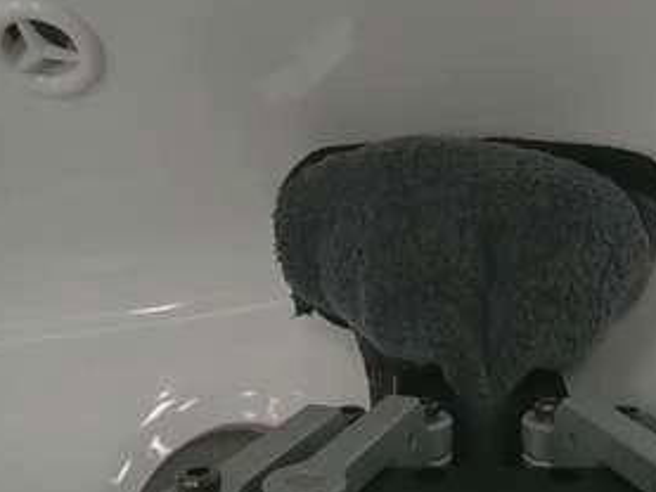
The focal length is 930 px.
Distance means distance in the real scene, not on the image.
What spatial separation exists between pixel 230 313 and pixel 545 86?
0.112 m

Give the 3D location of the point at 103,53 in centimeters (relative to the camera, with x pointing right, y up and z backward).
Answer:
(-5.4, 4.7, -22.9)

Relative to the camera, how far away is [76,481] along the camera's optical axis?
0.275 meters

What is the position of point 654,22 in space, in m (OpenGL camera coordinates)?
(0.072, 0.049, -0.194)

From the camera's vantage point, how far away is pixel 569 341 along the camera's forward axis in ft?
0.547

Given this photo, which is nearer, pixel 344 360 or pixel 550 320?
pixel 550 320

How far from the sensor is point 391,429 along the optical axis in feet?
0.468

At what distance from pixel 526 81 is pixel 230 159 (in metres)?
0.080

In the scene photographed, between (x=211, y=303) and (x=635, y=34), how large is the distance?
0.458ft

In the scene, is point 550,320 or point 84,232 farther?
point 84,232

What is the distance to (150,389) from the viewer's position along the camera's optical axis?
27.4cm

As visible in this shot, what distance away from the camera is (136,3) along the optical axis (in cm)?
21.8

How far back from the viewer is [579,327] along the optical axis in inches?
6.59

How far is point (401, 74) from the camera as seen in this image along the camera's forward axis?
218mm

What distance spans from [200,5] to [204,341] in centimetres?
10.0

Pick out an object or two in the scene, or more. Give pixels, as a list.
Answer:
- towel (472, 251)

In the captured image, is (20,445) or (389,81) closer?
(389,81)

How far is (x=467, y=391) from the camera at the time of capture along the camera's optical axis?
0.532ft
